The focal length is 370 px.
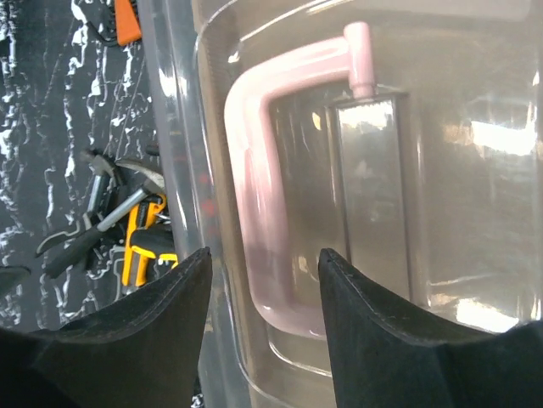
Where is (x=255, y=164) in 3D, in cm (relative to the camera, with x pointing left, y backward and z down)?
(0.6, -13.3, -1.4)

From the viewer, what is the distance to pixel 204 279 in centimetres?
12.8

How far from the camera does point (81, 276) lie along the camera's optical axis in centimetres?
50.0

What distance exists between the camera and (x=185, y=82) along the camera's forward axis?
15.4 cm

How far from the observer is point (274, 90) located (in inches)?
5.16

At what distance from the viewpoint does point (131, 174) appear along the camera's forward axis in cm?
43.9

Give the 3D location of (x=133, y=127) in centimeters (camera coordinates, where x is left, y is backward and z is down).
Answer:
(16.0, -42.5, -8.8)

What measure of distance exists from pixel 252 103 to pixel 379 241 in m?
0.075

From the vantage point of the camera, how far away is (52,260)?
51.5cm

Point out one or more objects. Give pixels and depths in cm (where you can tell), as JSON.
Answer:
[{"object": "toolbox lid", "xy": [484, 169]}, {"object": "pink carry handle", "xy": [257, 196], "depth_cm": 13.4}]

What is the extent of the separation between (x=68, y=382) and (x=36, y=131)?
53.1 centimetres

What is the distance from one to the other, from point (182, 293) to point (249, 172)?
0.053 meters

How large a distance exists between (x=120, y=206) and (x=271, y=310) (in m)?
0.327

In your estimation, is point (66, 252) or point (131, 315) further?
point (66, 252)

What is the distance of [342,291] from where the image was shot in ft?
0.330

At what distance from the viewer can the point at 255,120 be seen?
0.133m

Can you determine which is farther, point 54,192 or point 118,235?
point 54,192

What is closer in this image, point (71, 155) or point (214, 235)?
point (214, 235)
